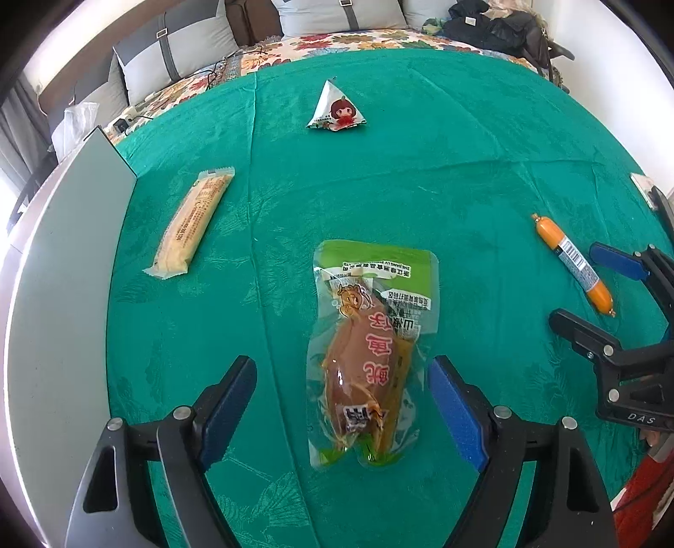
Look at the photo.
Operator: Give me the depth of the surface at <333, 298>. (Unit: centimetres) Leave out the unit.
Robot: 13.3
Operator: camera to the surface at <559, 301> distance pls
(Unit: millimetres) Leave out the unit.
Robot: 126
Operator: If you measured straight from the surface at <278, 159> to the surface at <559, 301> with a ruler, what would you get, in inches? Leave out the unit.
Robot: 9.5
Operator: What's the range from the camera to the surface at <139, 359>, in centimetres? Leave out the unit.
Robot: 13.9
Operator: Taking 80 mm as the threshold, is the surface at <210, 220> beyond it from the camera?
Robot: yes
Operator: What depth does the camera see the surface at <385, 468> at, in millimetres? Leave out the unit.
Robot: 105
